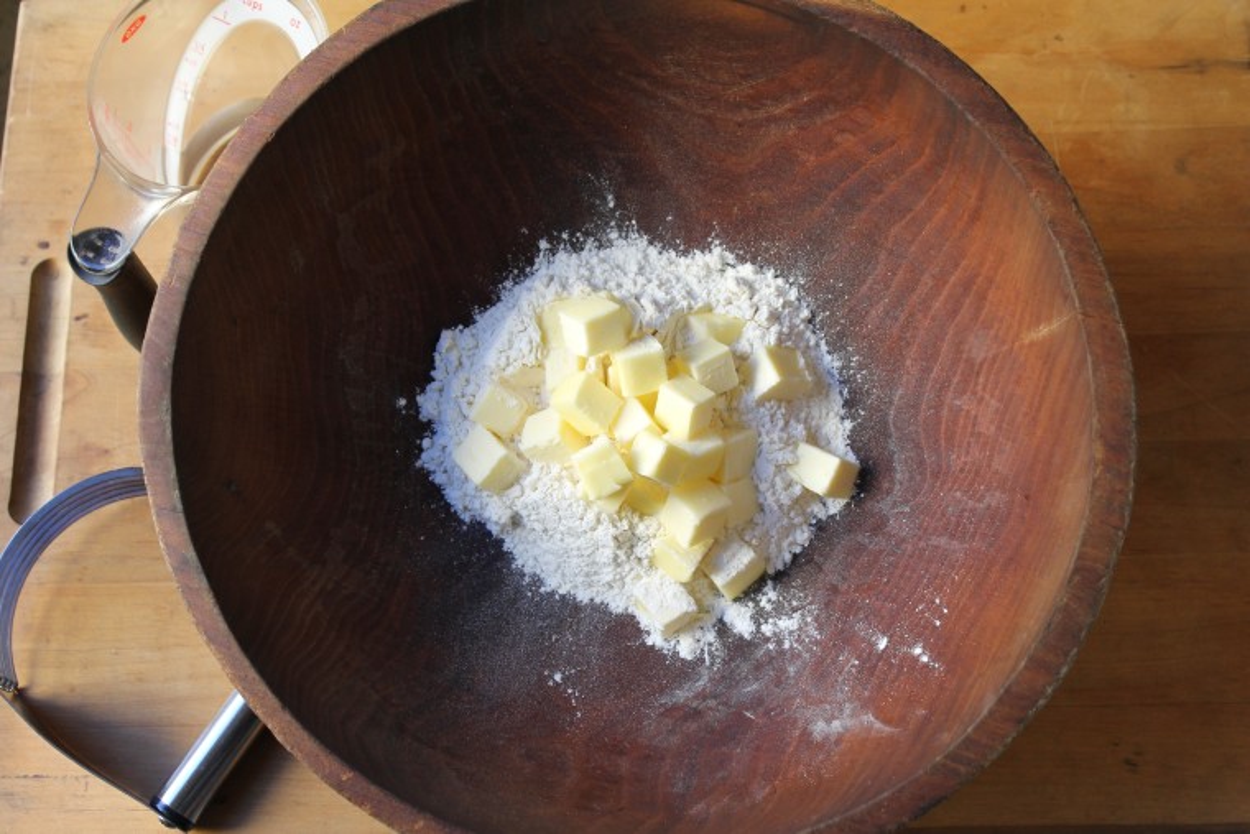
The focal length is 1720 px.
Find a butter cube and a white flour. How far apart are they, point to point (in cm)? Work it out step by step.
Butter cube: at (694, 512), depth: about 48.1 cm
White flour: at (629, 537), depth: about 49.8 cm
Difference across the image: about 2.0 cm
Depth difference = 49.8 - 48.1 = 1.7 cm
Distance = sqrt(difference across the image^2 + depth difference^2) = sqrt(2.0^2 + 1.7^2) = 2.6 cm
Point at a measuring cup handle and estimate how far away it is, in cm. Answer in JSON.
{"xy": [122, 293], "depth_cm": 49.9}
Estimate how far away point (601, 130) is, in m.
0.512
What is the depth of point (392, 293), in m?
0.509
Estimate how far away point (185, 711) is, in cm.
52.1
